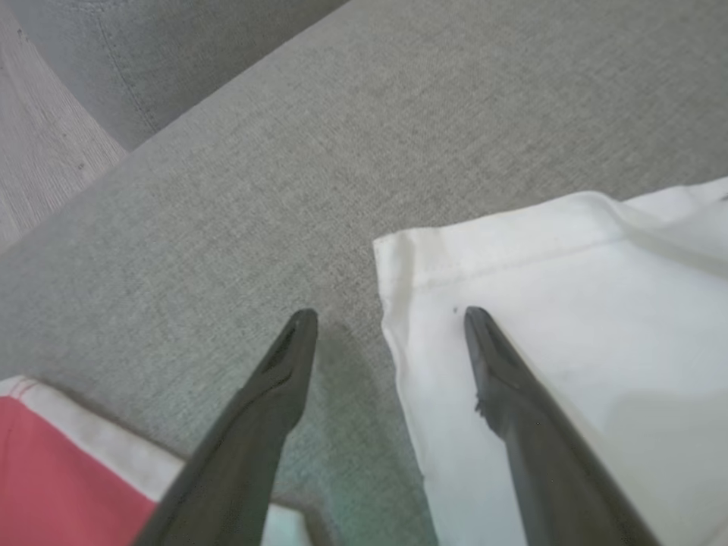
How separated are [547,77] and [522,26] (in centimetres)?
2.8

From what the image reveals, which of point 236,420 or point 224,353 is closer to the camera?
point 236,420

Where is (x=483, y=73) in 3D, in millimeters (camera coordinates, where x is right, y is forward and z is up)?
(44, 137, 75)

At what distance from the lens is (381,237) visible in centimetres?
12.3

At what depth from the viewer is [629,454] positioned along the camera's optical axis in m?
0.082

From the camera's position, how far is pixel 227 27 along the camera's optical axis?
25.7 cm

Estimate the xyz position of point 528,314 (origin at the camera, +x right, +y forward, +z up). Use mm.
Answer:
(46, 102, -12)

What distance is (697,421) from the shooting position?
8.1 cm

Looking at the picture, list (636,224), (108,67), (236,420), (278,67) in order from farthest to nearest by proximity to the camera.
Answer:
(108,67) → (278,67) → (636,224) → (236,420)

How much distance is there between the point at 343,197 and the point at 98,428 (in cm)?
10.4

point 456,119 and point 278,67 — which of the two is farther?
point 278,67

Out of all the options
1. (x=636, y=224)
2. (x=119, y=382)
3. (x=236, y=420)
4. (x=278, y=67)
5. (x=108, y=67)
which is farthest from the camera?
(x=108, y=67)

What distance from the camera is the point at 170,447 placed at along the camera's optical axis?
0.114m

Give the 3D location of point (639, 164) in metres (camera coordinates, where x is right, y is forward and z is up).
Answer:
(0.091, 0.116, 0.036)

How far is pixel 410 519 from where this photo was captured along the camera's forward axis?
0.098 m

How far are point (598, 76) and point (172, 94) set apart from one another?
273 mm

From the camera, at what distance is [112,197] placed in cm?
15.7

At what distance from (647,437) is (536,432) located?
1.63 inches

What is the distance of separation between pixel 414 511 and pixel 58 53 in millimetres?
381

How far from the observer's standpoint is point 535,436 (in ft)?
0.214

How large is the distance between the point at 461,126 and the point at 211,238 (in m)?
0.098

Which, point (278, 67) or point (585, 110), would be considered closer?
point (585, 110)

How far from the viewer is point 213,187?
145 millimetres
